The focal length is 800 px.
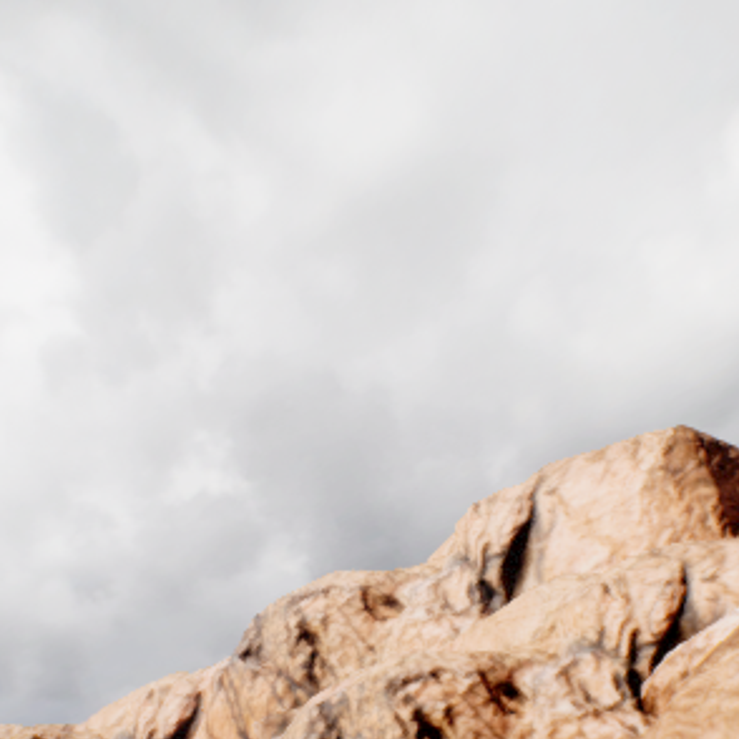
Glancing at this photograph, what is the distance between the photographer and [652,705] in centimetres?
4117

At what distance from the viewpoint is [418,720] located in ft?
132

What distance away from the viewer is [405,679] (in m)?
42.3

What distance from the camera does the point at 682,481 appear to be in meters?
73.2

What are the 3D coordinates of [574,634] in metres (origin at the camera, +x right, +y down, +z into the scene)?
(12.25, 16.25, 46.45)

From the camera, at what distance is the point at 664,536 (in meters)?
70.7

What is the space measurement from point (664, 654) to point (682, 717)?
132 feet

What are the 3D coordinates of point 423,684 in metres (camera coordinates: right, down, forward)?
(2.98, 17.67, 42.00)

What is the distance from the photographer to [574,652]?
149ft

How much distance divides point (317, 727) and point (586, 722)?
14559 mm

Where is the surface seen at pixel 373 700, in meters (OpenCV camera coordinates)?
(0.21, 18.33, 41.40)

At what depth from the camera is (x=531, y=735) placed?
40.5 m

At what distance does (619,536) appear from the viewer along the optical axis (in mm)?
73323

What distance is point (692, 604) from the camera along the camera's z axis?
45.0 metres
